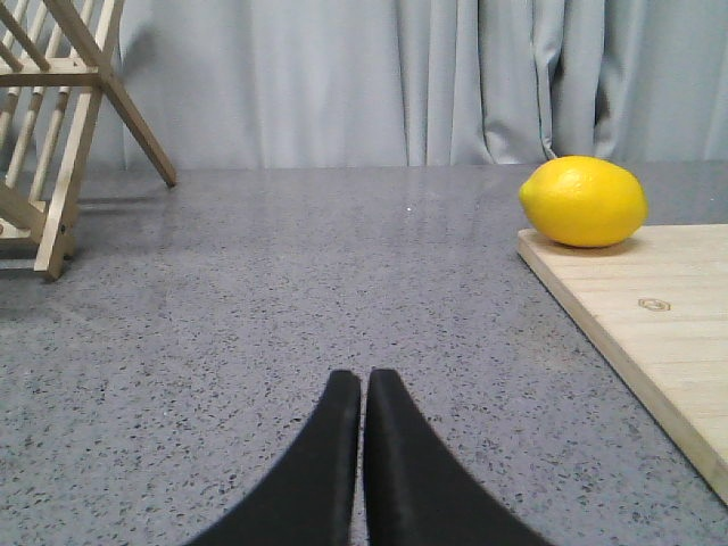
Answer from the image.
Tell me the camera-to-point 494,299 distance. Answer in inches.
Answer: ~15 in.
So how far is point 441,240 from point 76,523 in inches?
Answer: ~14 in.
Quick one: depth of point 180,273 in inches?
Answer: ~17 in.
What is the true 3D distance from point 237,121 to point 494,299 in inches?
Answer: ~19 in.
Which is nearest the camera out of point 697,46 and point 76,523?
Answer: Point 76,523.
